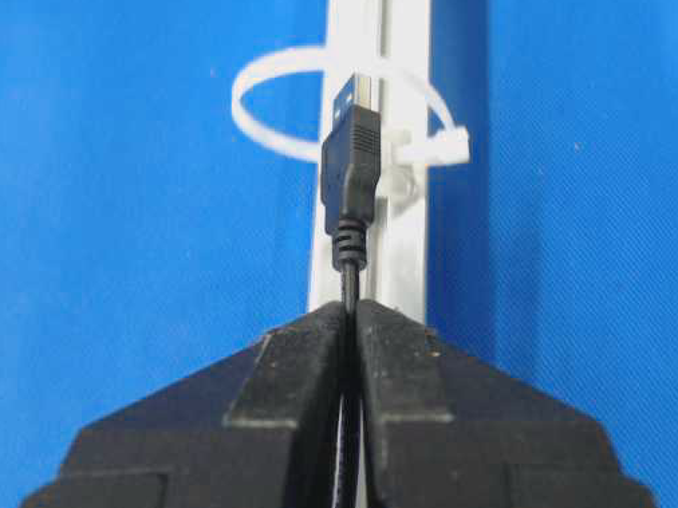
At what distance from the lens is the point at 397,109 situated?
0.766 ft

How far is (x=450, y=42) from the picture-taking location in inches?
10.89

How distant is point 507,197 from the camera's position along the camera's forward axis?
0.255 meters

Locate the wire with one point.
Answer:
[351, 172]

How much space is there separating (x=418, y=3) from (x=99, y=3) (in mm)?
102

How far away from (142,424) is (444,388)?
3.7 centimetres

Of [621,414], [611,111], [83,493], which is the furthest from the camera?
[611,111]

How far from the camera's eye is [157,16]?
277 millimetres

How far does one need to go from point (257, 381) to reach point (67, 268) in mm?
146

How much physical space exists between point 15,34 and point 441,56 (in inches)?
5.19

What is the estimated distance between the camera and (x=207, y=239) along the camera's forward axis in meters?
0.247

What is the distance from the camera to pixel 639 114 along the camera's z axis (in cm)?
26.8

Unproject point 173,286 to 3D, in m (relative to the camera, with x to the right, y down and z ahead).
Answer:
(-0.046, 0.009, 0.240)

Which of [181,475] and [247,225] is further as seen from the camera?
[247,225]

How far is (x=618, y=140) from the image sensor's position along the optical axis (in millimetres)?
264

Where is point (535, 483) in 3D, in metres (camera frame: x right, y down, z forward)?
(0.018, 0.022, 0.081)

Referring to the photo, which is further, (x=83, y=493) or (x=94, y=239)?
(x=94, y=239)

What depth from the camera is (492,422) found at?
0.310 ft
